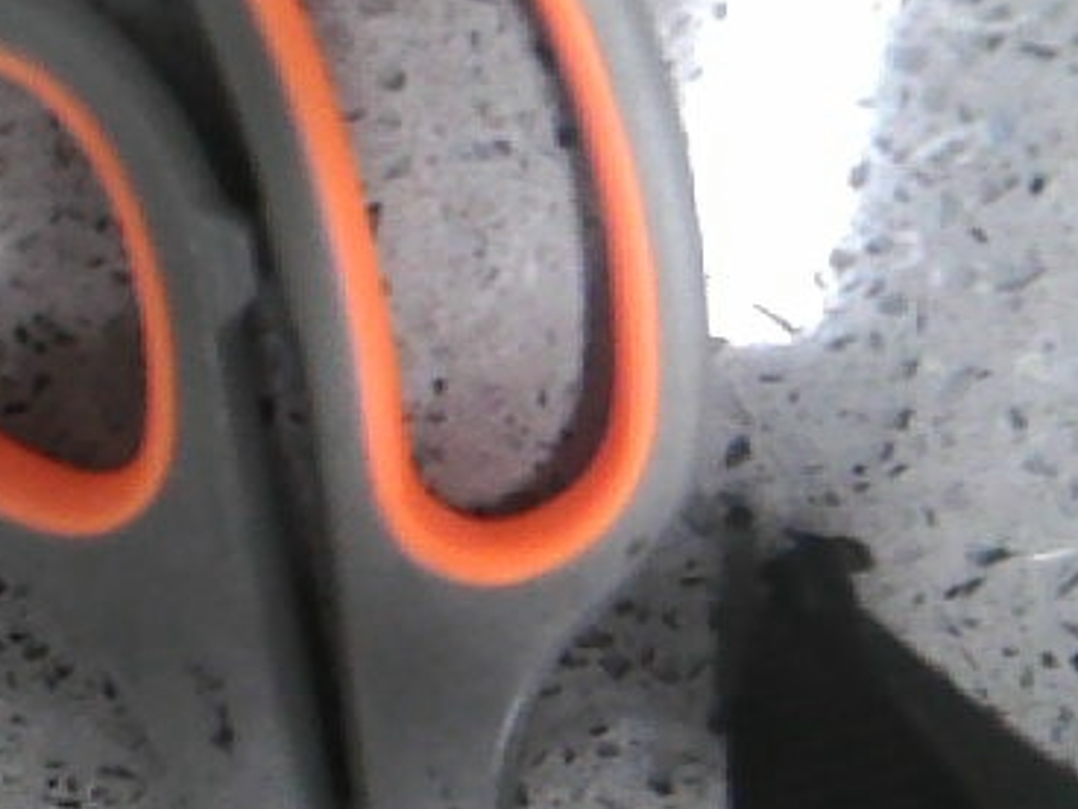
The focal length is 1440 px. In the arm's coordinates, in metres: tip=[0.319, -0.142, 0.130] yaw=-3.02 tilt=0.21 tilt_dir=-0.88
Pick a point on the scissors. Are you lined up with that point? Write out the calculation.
Scissors: at (426, 684)
Where the gripper would land: (351, 672)
Offset right in the image ≈ 0.006 m
Offset up in the image ≈ -0.001 m
Image right, in the arm's axes = (cos(yaw), sin(yaw)) = (cos(-3.02), sin(-3.02)) = (-0.993, -0.121)
Image up, in the arm's axes = (-sin(yaw), cos(yaw)) = (0.121, -0.993)
Move = offset right · image right + offset up · image up = 0.006 · (-0.993, -0.121) + (-0.001) · (0.121, -0.993) = (-0.006, 0.000) m
Target = tip + move = (0.319, -0.142) + (-0.006, 0.000) = (0.313, -0.142) m
Length of the move = √((-0.006)² + 0.000²) = 0.006 m
Lined up (within 0.02 m)? 0.006 < 0.02, so yes
